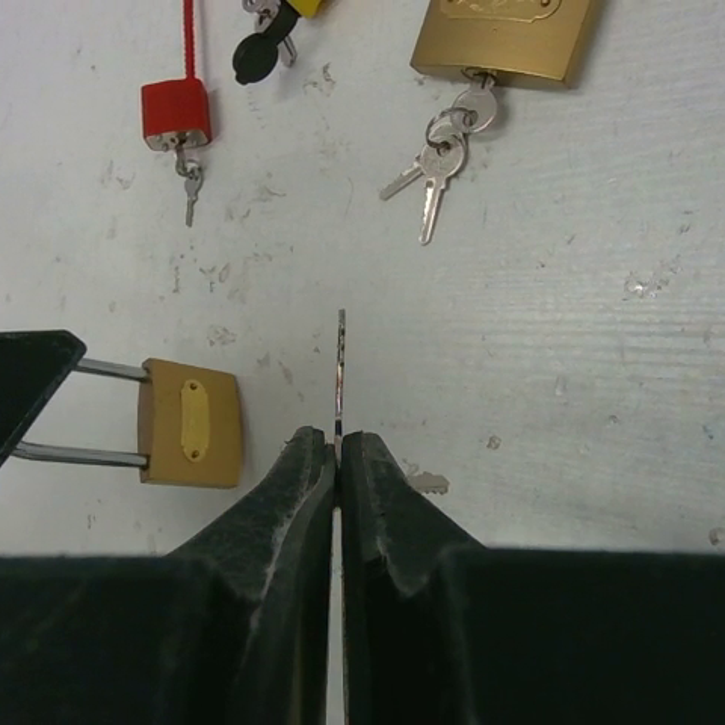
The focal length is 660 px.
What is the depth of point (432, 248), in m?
0.265
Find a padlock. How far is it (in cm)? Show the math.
Position in the image: (512, 38)
Endpoints: (417, 43), (588, 43)
Size in the image = 588 - 417 = 171 px
Actual size ≈ 6.6 cm
Distance = focal length * actual size / size in the image = 660 * 6.6 / 171 = 25.5 cm
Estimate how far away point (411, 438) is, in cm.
26.3
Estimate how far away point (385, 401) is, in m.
0.272
